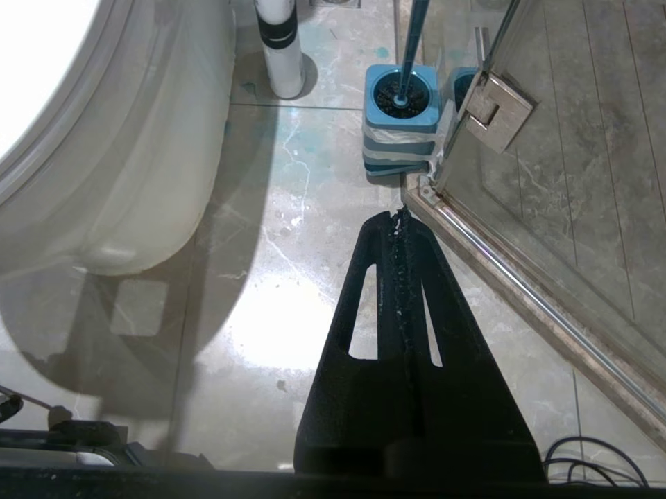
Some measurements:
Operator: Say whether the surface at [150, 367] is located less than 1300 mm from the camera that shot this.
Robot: yep
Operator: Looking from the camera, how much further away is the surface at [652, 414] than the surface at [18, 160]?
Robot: ~319 mm
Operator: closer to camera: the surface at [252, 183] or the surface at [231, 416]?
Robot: the surface at [231, 416]
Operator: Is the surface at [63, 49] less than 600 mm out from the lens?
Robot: yep
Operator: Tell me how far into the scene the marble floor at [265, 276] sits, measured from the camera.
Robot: ~690 mm
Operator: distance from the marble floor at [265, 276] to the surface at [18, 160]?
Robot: ~461 mm
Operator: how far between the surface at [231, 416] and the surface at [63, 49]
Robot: ~516 mm
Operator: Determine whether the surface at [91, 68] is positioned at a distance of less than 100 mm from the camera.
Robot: nope
